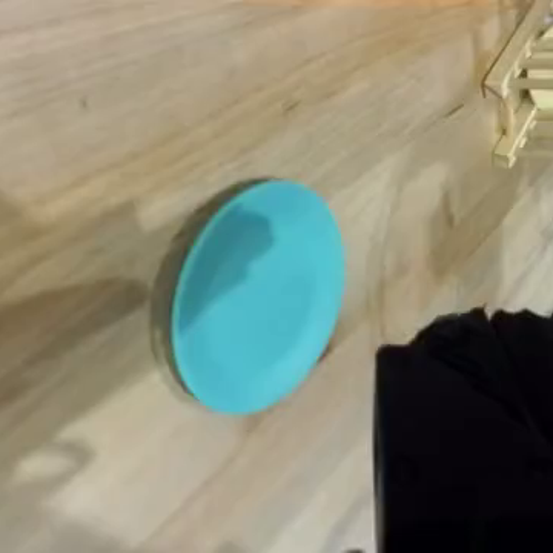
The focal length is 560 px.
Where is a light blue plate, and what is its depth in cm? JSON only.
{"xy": [261, 278], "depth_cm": 26.7}
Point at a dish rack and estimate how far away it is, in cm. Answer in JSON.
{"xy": [527, 123], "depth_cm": 49.0}
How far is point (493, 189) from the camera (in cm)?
49.9
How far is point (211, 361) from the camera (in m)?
0.251
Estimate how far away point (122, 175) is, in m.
0.200
